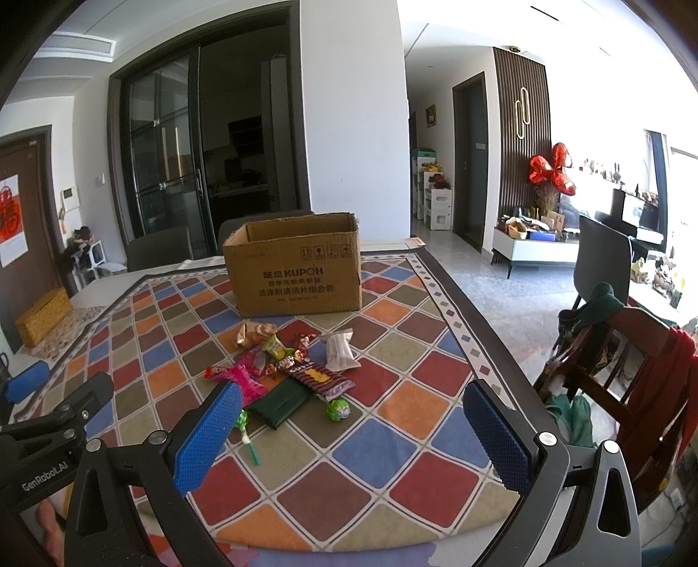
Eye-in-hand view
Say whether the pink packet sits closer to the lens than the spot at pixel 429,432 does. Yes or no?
No.
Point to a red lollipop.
I can't find the red lollipop in this picture.
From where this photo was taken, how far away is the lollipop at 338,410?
I'd say 27.3 cm.
